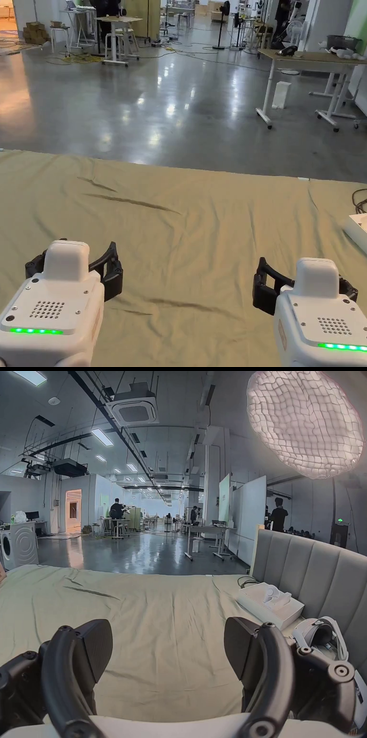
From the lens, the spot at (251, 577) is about 1.0 m away.
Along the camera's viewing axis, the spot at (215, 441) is 5.1 m out.
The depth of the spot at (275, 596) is 0.6 m.
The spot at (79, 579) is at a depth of 0.8 m.
